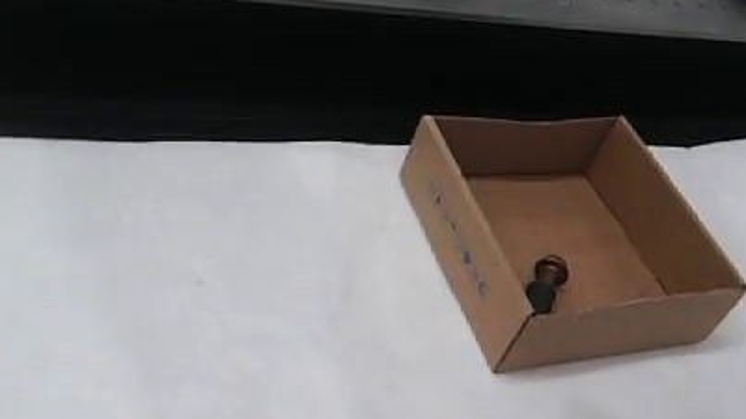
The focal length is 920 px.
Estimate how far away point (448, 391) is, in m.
0.462
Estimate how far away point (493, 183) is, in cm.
58.3
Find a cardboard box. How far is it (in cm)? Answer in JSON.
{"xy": [457, 246], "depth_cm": 50.1}
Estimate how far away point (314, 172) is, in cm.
53.9
